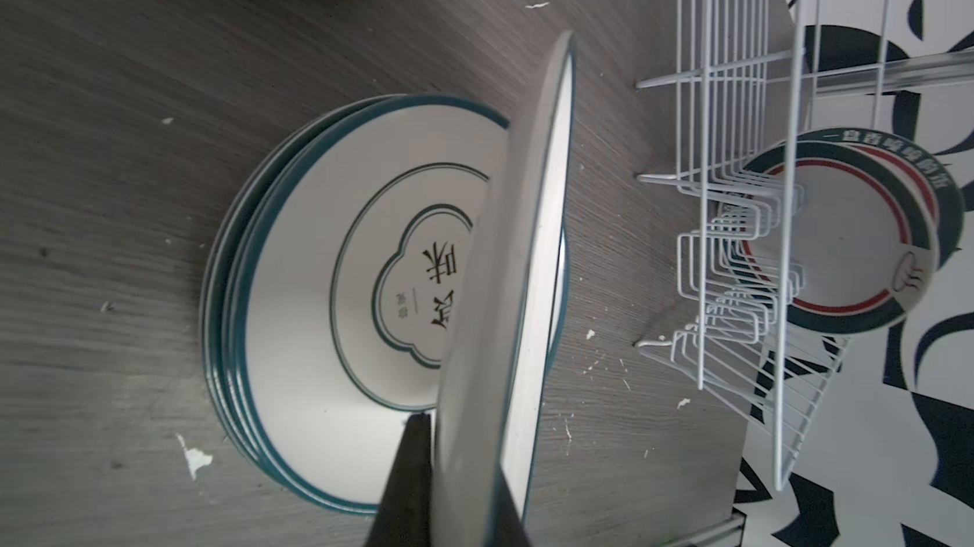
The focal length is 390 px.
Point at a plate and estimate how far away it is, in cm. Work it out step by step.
Position in the image: (863, 229)
Endpoints: (860, 332), (870, 157)
Size in the image = sqrt((870 - 860)^2 + (332 - 157)^2) = 175 px
True size: about 14.8 cm
Distance = focal length * true size / size in the image = 390 * 14.8 / 175 = 33.0 cm
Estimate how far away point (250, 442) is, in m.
0.14
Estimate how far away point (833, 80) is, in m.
0.69
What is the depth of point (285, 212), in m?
0.13
